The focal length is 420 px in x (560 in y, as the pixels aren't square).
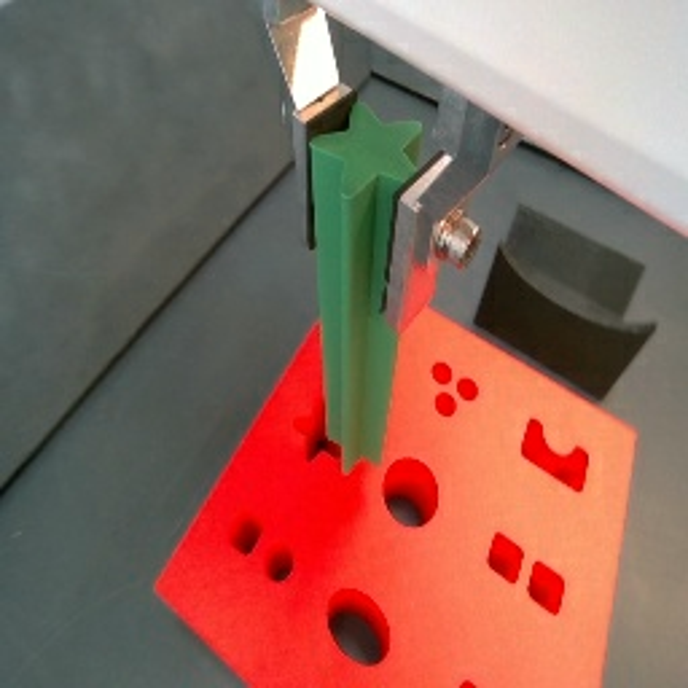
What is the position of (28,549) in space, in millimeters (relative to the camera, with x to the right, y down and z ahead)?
(-217, 107, 294)

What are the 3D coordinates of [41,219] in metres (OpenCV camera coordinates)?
(-0.228, -0.075, 0.323)

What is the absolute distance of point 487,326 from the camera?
38.2cm

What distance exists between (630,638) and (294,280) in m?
0.331

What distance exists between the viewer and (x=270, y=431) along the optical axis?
0.284 metres

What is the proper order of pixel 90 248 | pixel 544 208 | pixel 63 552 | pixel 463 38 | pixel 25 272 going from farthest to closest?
pixel 544 208, pixel 90 248, pixel 25 272, pixel 63 552, pixel 463 38

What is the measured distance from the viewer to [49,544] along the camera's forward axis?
0.970 feet

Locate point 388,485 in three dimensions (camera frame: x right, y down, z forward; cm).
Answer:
(3.6, 7.1, 28.8)

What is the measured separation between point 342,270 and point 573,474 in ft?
0.772

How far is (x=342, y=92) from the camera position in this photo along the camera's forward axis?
134mm

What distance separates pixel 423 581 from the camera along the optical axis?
241mm

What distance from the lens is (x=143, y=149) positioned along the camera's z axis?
0.376m

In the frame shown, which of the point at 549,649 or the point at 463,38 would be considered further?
the point at 549,649

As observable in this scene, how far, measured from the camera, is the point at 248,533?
0.273 metres

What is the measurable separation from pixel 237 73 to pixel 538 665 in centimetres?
45.5

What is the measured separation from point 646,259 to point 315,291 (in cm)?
34.0

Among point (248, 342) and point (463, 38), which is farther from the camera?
point (248, 342)

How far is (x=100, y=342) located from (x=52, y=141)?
124 mm

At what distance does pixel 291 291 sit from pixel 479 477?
21.5cm

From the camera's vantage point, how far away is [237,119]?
1.439ft

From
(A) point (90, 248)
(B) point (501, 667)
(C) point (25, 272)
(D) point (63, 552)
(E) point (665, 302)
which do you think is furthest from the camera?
(E) point (665, 302)

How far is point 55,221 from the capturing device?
1.080 feet

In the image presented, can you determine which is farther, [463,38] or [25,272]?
[25,272]
